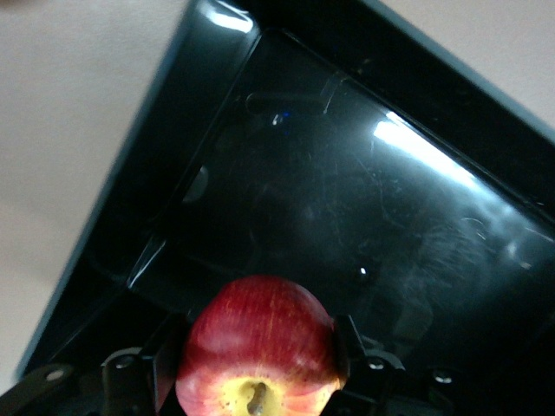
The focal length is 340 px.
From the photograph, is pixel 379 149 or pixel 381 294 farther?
pixel 381 294

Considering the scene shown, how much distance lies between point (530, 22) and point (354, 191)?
0.14 m

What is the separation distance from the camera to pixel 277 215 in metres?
0.24

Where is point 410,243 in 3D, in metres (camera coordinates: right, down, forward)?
(0.096, 0.024, 0.246)

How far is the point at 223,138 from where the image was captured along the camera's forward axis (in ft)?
0.74

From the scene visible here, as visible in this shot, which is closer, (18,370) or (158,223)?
(18,370)

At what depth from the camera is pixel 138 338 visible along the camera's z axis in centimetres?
23.9

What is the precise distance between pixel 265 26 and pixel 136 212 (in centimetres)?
13.6

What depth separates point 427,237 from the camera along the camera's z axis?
24.3cm

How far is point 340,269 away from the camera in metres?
0.25

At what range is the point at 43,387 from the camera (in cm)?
9.7

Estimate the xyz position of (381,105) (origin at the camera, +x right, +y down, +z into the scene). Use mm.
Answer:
(66, -69, 216)

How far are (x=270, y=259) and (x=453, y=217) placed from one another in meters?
0.14

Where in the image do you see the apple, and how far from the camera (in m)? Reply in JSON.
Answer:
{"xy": [258, 349], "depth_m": 0.126}

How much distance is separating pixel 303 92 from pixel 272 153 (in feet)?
0.15

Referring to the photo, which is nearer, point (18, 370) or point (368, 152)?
point (18, 370)

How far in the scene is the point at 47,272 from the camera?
10.53 inches

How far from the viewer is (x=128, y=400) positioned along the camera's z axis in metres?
0.09
